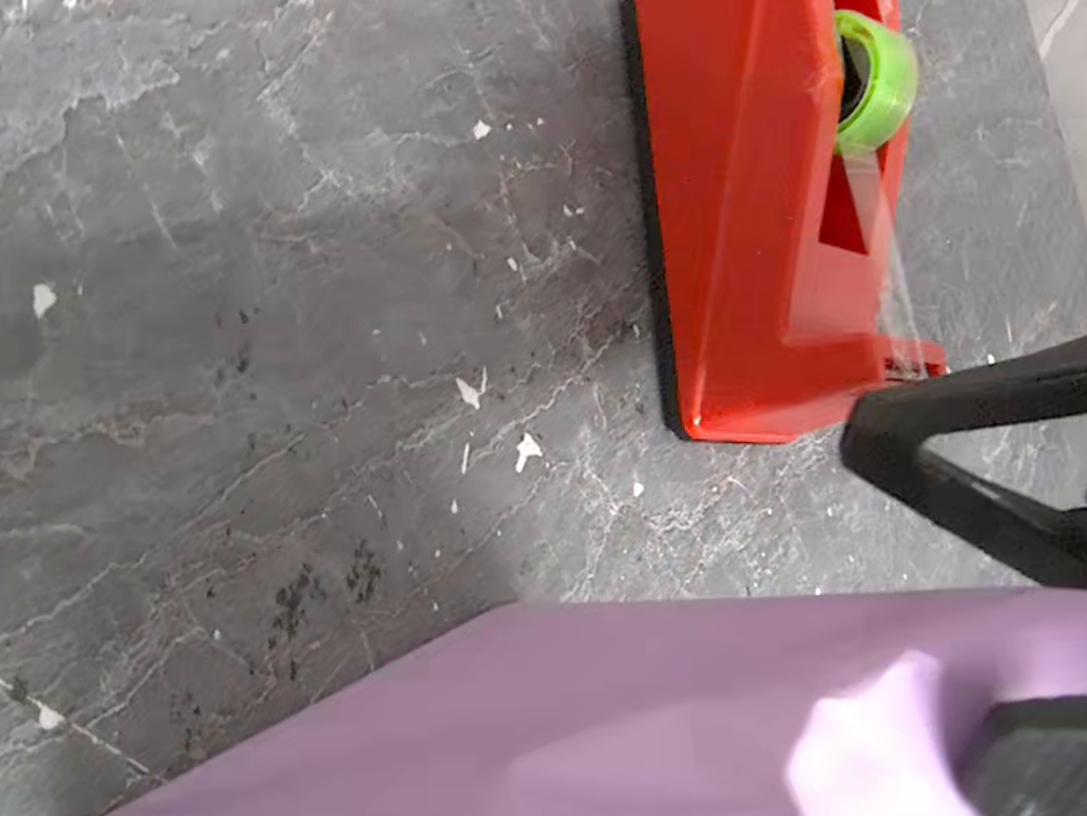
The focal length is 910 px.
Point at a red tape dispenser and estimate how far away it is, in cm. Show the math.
Pixel: (751, 205)
Edges: (645, 176), (905, 149)
Span in the image = √((905 - 645)² + (176 - 149)²) = 261 px
True span ≈ 7.9 cm
Distance from the camera = focal length · true span / span in the image = 910 · 7.9 / 261 = 27.5 cm
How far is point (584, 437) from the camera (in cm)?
27.4
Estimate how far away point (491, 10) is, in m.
0.280
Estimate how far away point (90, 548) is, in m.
0.185
